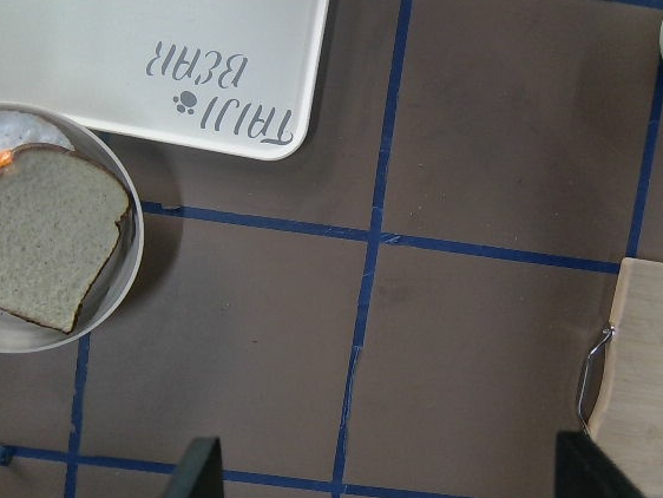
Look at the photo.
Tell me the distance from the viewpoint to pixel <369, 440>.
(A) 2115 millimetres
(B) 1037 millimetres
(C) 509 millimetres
C

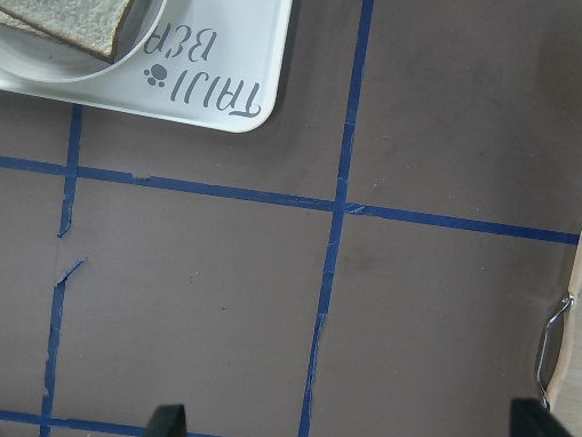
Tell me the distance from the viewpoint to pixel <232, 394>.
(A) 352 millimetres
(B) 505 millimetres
B

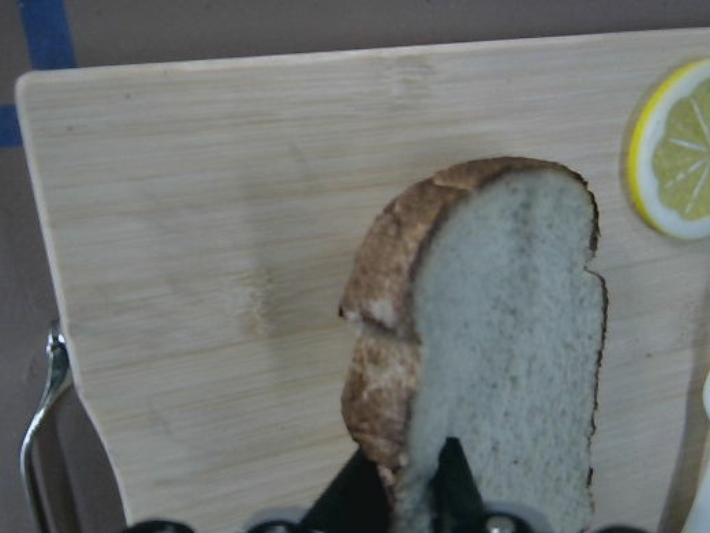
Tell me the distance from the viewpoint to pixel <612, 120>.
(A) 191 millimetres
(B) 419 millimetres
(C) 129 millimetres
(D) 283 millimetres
A

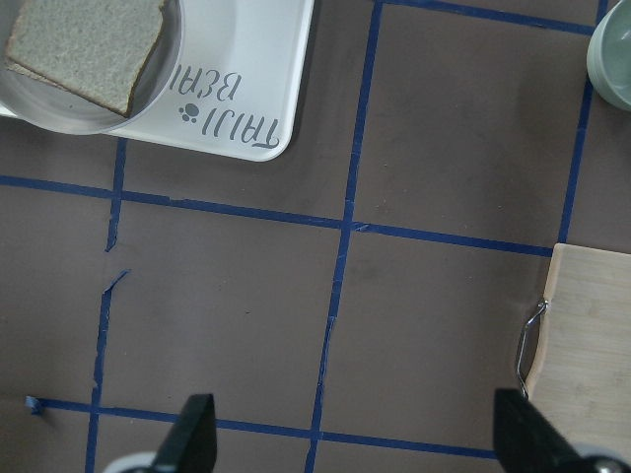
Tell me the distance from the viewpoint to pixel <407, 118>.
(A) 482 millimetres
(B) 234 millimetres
A

